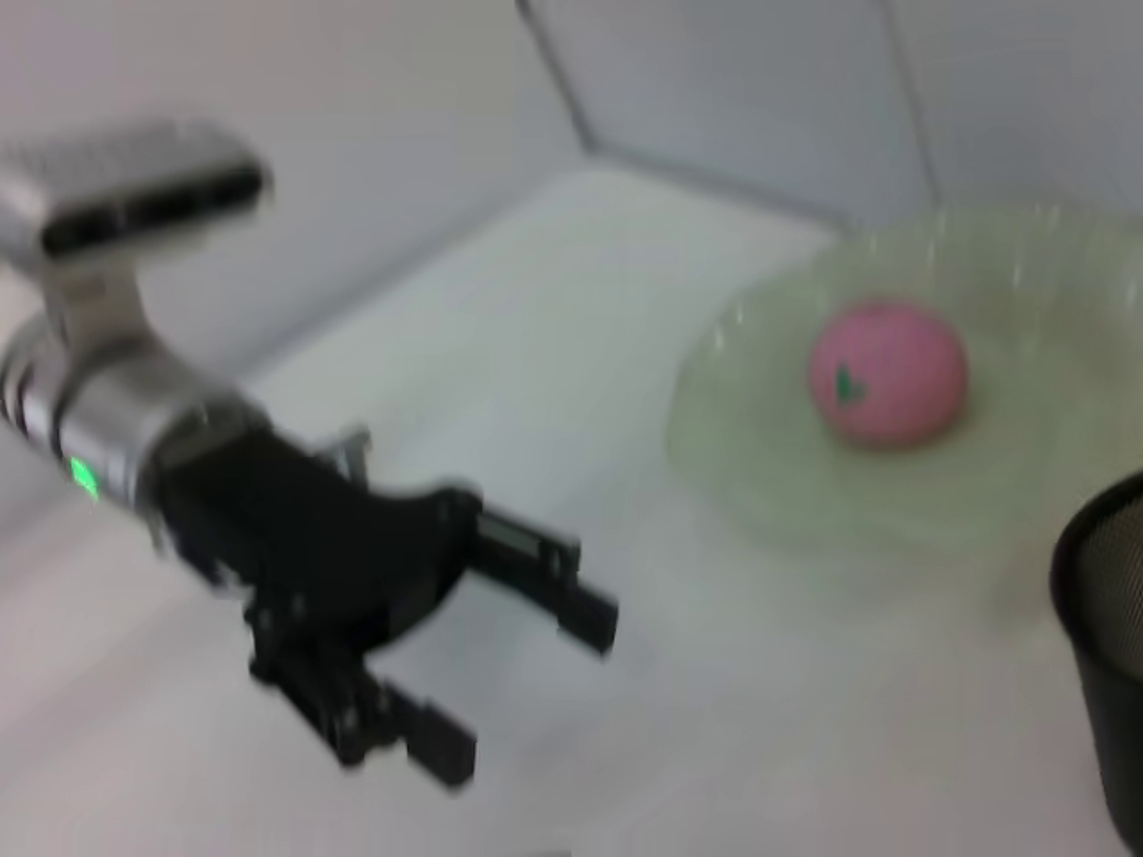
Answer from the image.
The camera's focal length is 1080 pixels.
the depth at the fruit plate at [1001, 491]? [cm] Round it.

44cm

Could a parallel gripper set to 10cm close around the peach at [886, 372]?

Yes

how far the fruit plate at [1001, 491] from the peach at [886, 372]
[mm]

66mm

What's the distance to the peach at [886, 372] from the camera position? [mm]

456mm

